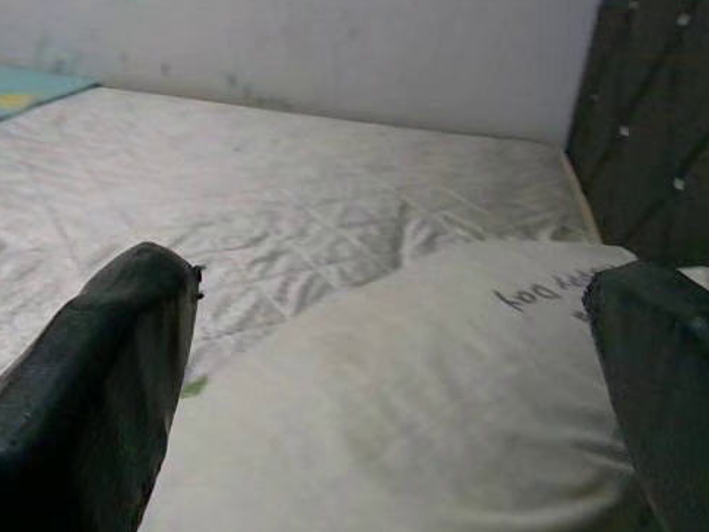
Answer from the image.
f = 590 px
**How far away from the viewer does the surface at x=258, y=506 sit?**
Estimated at 12.9 inches.

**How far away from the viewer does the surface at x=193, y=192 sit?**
Estimated at 40.2 inches.

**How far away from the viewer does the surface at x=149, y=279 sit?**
Estimated at 3.3 inches.

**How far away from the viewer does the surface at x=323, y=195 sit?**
Estimated at 41.4 inches.

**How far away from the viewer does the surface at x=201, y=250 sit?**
Estimated at 33.3 inches.

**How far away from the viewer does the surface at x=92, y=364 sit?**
Estimated at 2.5 inches.

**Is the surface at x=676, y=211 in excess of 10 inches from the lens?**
Yes

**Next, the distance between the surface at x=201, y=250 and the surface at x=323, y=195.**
It's about 11.1 inches.

